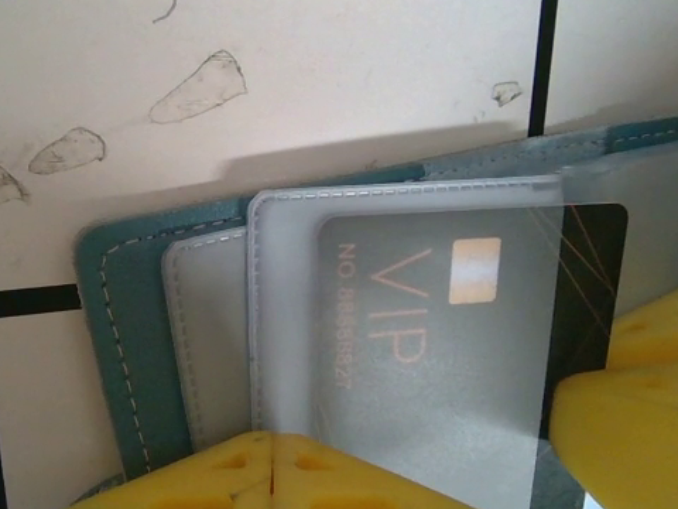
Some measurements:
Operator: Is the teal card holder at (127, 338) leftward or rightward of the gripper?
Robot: Left
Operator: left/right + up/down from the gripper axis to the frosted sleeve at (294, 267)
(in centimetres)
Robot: 0.4 centimetres to the right / 3.1 centimetres up
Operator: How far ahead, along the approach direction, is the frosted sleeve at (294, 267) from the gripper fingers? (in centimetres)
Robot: About 1.0 centimetres
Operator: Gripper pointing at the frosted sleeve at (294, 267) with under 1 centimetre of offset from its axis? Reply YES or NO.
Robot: NO
